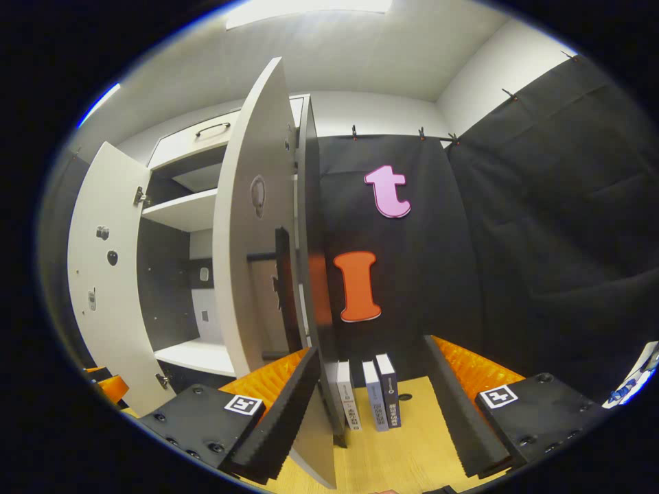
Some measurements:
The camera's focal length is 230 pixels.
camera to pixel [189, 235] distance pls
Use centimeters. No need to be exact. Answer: 73 cm
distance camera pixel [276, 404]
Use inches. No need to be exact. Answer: 3 in
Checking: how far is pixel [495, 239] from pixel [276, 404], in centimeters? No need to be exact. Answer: 100 cm
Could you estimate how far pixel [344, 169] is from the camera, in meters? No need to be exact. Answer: 0.94 m
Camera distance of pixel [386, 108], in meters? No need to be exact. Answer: 1.61 m
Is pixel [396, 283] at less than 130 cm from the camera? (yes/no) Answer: yes
